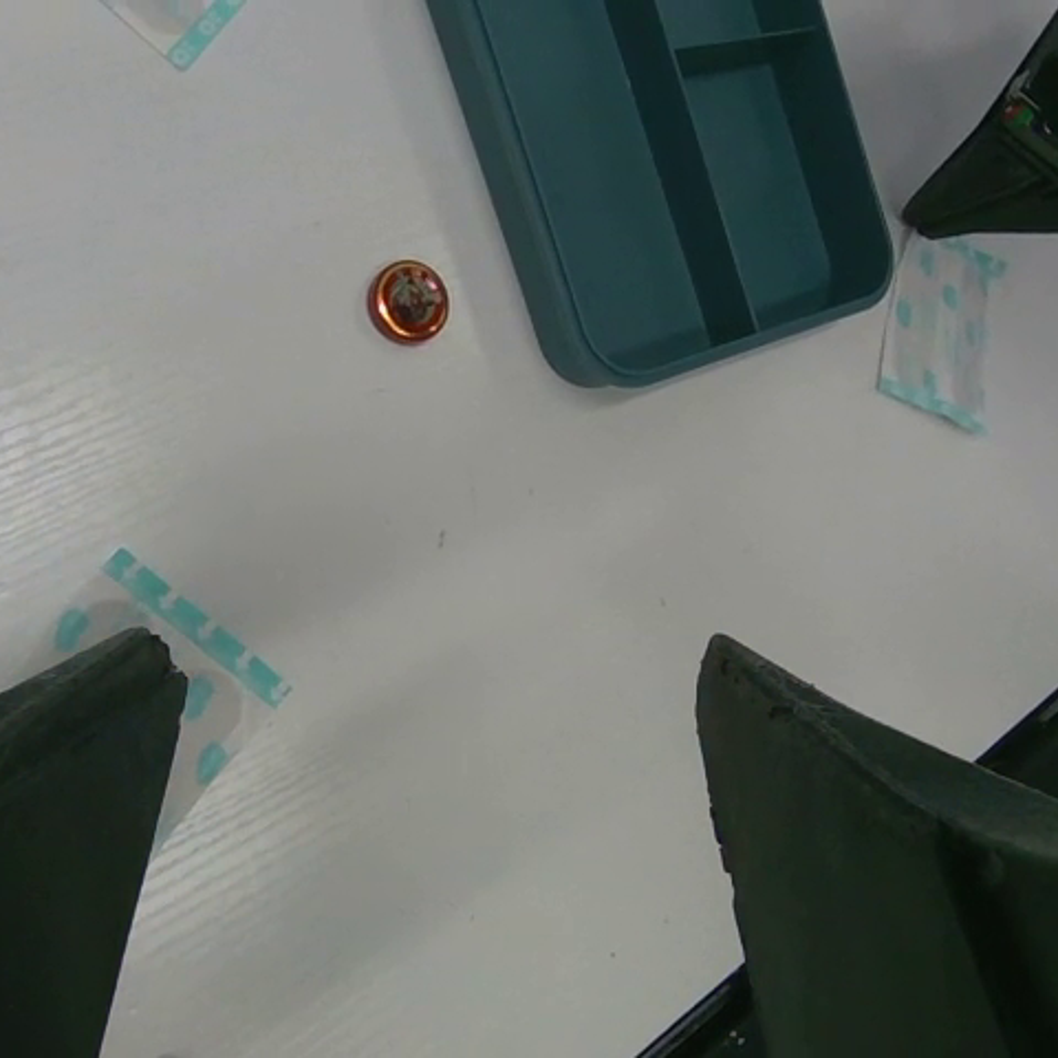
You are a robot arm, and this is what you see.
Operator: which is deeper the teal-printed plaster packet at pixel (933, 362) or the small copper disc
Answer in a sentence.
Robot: Comparing the small copper disc and the teal-printed plaster packet at pixel (933, 362), the more distant object is the teal-printed plaster packet.
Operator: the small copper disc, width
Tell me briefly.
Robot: Measured across, the small copper disc comes to 26 mm.
